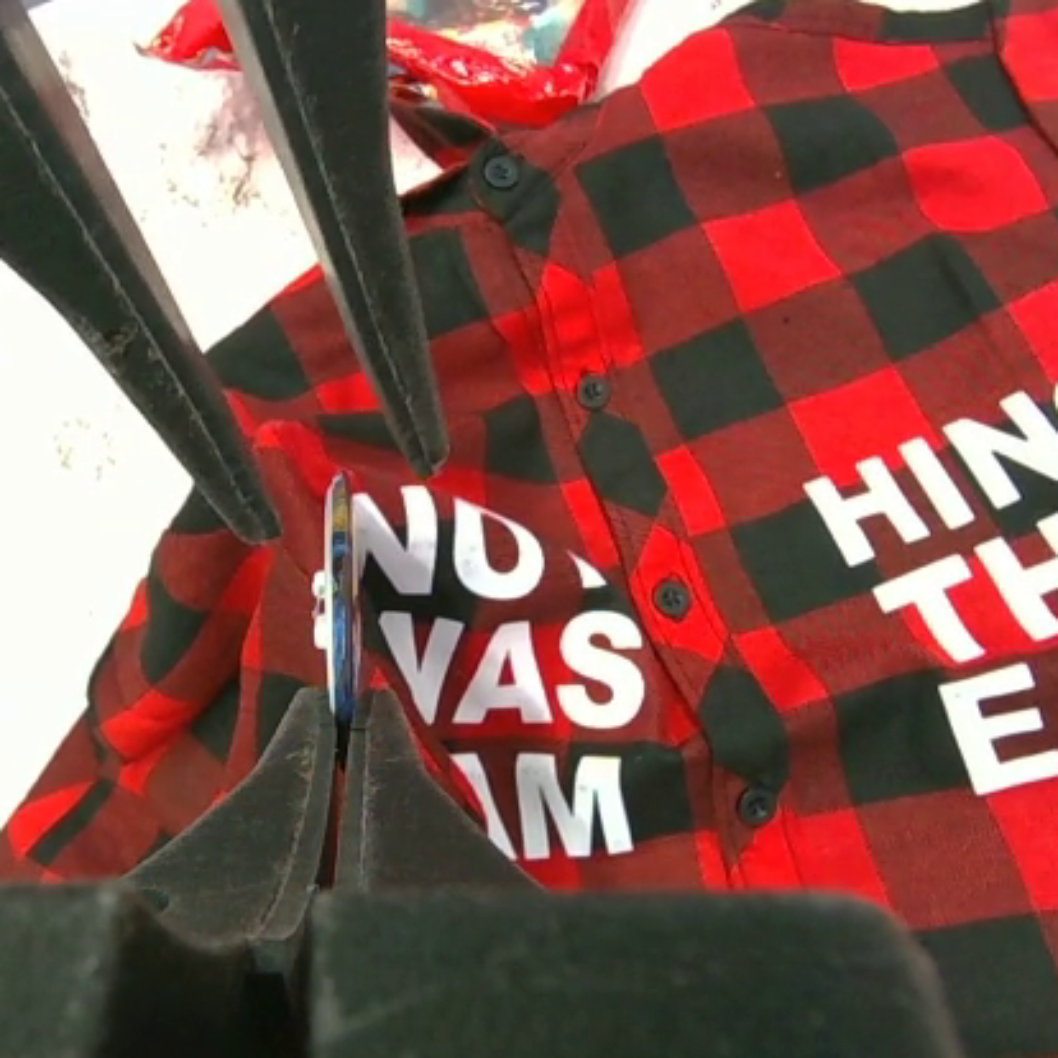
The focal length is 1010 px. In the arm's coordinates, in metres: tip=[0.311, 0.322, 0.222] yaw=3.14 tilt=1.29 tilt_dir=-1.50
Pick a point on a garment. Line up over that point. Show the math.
Garment: pixel (790, 578)
Where the gripper would land: (527, 879)
Error right in the image ≈ 0.095 m
Error up in the image ≈ 0.091 m
Image right, in the arm's axes = (cos(yaw), sin(yaw)) = (cos(3.14), sin(3.14)) = (-1.000, 0.002)
Image up, in the arm's axes = (-sin(yaw), cos(yaw)) = (-0.002, -1.000)
Move = error right · image right + error up · image up = 0.095 · (-1.000, 0.002) + 0.091 · (-0.002, -1.000) = (-0.095, -0.091) m
Target = tip + move = (0.311, 0.322) + (-0.095, -0.091) = (0.216, 0.231) m
Distance to move = √((-0.095)² + (-0.091)²) = 0.132 m
Lined up to begin with (within 0.02 m)? 0.132 ≥ 0.02, so no
